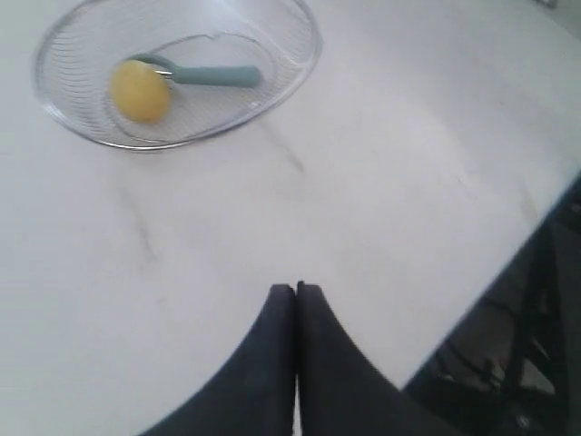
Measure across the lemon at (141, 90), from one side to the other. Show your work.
True size ≈ 5.4 cm
Edge pixels: (121, 111), (158, 74)
Apparent size = √((158 − 121)² + (111 − 74)²) = 52 px
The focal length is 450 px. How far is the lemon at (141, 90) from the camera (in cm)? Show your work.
Distance from the camera = focal length × true size / apparent size = 450 × 5.4 / 52 = 46.7 cm
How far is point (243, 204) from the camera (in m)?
0.463
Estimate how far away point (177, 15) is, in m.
0.564
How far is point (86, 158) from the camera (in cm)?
46.7
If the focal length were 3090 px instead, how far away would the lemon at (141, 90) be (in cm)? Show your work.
Distance from the camera = focal length × true size / apparent size = 3090 × 5.4 / 52 = 320.9 cm
